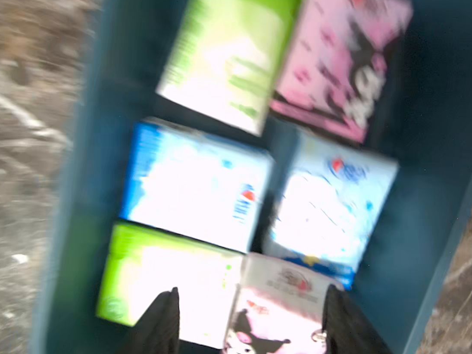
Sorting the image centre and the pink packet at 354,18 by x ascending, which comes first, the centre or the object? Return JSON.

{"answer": "the centre"}

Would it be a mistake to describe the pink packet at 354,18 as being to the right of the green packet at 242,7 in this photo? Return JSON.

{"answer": "no"}

